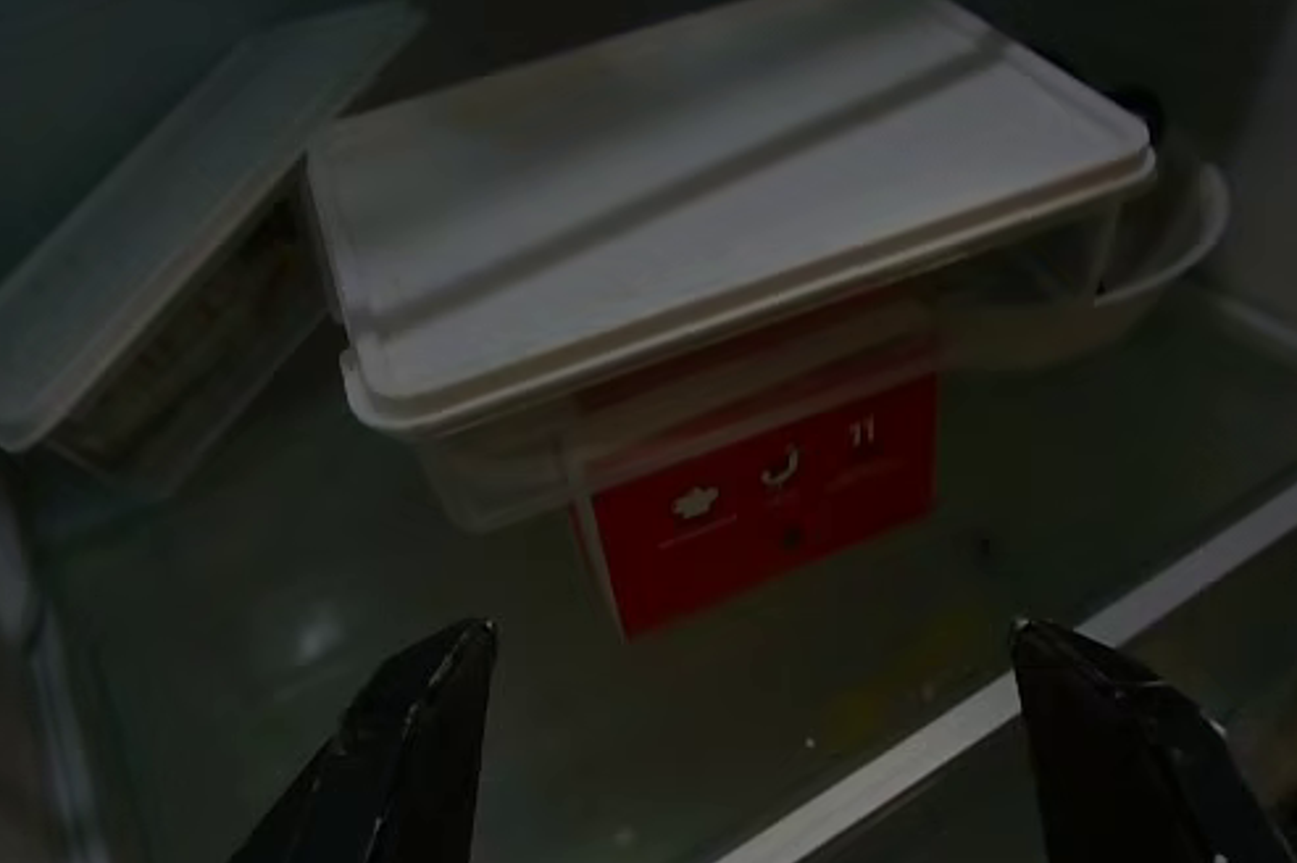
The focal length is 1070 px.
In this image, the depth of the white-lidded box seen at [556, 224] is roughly 27.0 cm.
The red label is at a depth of 31.3 cm.
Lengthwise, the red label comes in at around 10.9 cm.
